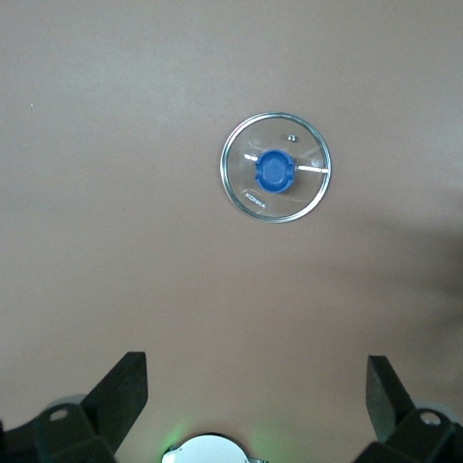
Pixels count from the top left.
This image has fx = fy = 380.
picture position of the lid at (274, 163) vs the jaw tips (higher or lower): higher
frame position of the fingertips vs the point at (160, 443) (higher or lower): higher
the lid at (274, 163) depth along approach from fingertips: 37.9 centimetres
